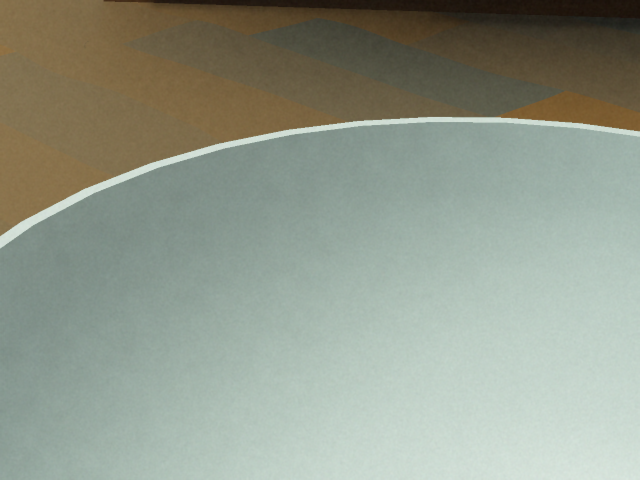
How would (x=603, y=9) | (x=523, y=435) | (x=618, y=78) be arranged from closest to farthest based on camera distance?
(x=523, y=435) → (x=618, y=78) → (x=603, y=9)

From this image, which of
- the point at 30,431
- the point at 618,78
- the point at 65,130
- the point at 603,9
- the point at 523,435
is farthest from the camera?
the point at 603,9

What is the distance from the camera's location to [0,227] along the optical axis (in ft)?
1.226

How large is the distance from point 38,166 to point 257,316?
0.663ft

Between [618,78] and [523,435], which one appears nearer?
[523,435]

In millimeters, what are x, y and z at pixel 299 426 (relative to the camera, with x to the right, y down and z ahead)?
(-5, 42, 245)

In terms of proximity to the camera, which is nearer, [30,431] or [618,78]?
[30,431]

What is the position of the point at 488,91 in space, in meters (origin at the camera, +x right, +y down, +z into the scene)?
(0.076, -0.067, 0.488)

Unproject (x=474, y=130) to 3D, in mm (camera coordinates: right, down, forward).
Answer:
(36, -25, 250)

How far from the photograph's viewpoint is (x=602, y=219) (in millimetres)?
249

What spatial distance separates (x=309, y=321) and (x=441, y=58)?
304 millimetres

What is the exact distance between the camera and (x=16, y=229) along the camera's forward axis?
20.4 cm

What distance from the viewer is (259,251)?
0.810ft

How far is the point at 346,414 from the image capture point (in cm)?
24.9

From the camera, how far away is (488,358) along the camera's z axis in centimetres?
25.5

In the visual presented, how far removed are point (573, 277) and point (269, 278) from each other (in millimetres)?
71

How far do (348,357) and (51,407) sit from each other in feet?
0.242

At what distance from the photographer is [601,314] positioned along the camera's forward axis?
250 millimetres

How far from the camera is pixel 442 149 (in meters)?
0.252

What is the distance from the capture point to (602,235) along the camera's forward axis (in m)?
0.250

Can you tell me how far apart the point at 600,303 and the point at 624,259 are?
12mm

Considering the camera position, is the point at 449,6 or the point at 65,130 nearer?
the point at 65,130

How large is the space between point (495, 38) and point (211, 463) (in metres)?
0.376
